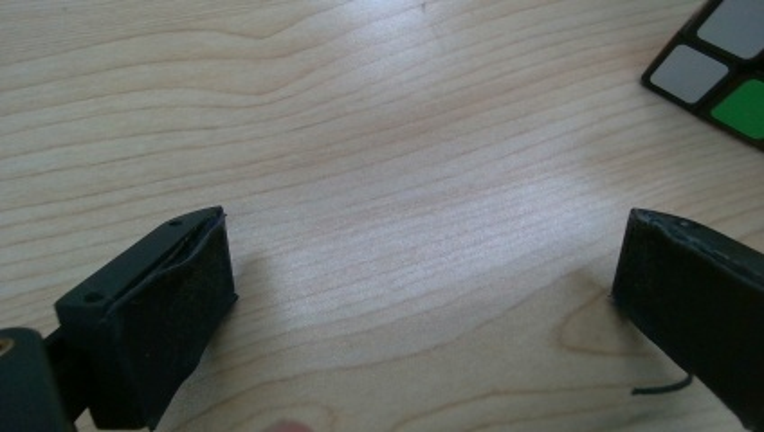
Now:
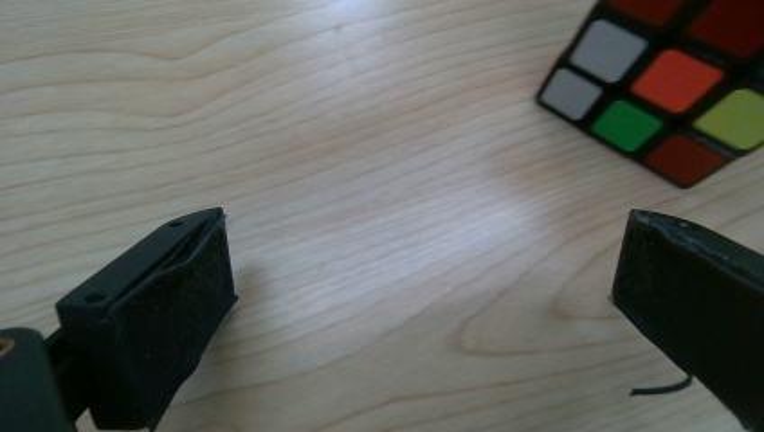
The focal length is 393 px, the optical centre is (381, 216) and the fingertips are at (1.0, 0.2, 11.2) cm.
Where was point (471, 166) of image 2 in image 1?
[569, 151]
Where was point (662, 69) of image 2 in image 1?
out of view
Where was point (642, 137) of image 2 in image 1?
out of view
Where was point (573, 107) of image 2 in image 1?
[690, 88]
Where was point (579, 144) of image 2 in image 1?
[693, 131]
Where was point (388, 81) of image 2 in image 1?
[478, 61]
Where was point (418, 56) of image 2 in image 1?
[510, 35]
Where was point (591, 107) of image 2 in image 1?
[713, 88]
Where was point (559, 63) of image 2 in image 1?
[677, 39]
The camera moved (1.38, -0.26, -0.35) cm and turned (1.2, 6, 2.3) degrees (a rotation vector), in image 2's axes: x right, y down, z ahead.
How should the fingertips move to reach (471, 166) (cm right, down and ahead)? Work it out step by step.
Match in image 1: (569, 151)
Lens distortion: small
Without the rotation = (569, 151) rotated by (-1.2, -6, -2.3) degrees = (518, 156)
Parallax in x = 518 - 471 = 47 px
Pixels from centre = 518 - 381 = 137 px
Depth = (focal length * move right - pixels from centre * move ahead) / parallax = (393 * 1.38 - 137 * (-0.35)) / 47 = (542.34 - (-47.95)) / 47 = 590.29 / 47 = 12.6 cm
Right of the camera = (x - centre x) * depth / focal length = (471 - 381) * 12.6 / 393 = 2.9 cm
Down from the camera = (y - centre y) * depth / focal length = (166 - 216) * 12.6 / 393 = -1.6 cm
From the fingertips = (right, down, depth) - fingertips = (2.9, -1.6, 12.6) - (1.0, 0.2, 11.2) = (1.9, -1.8, 1.4) cm
Would closing now pinch that exact spot? no
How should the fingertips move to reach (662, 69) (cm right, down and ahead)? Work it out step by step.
Match in image 1: out of view, so can't triangulate
Depth ~ 10.1 cm
Right of the camera = (x - centre x) * depth / focal length = (662 - 381) * 10.1 / 393 = 7.2 cm
Down from the camera = (y - centre y) * depth / focal length = (69 - 216) * 10.1 / 393 = -3.8 cm
From the fingertips = (right, down, depth) - fingertips = (7.2, -3.8, 10.1) - (1.0, 0.2, 11.2) = (6.2, -4.0, -1.1) cm
Would closing now pinch that exact spot? no
